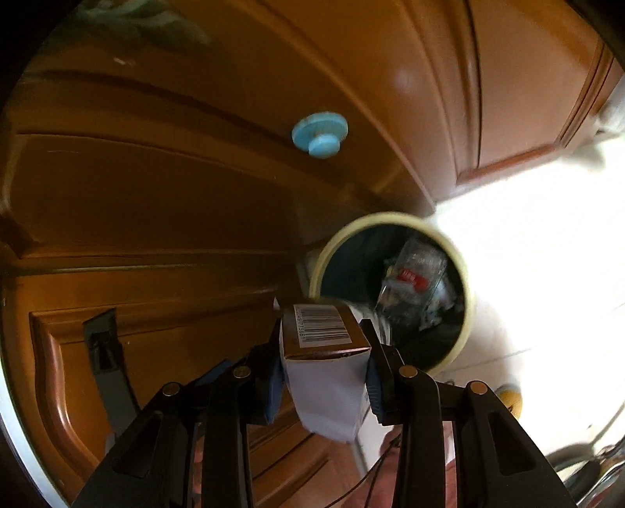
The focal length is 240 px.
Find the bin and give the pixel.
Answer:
(469, 297)

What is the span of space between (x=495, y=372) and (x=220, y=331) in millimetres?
621

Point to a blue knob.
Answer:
(319, 135)

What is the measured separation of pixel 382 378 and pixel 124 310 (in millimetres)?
401

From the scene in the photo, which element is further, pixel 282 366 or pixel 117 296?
pixel 117 296

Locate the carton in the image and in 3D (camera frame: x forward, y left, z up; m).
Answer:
(324, 352), at (0.091, -0.002, -0.033)

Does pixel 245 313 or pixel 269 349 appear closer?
pixel 269 349

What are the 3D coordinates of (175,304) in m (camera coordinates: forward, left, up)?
(0.377, 0.255, -0.067)

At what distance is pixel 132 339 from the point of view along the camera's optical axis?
29.9 centimetres

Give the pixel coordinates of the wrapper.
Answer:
(418, 274)

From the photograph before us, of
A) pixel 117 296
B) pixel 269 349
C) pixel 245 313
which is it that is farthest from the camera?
pixel 245 313

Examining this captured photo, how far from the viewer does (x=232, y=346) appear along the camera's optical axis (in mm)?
458

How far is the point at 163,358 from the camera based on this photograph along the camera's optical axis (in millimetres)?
333

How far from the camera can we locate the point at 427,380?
0.225ft

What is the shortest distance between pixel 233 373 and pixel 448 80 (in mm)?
232

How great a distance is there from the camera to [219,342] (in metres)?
0.439

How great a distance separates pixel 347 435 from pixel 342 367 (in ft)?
0.207

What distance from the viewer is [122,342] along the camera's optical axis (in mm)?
282

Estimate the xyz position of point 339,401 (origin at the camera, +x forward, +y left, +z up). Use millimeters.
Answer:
(101, -10, -62)

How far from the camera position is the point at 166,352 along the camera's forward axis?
34.3 centimetres

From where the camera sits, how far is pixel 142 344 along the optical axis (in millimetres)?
311
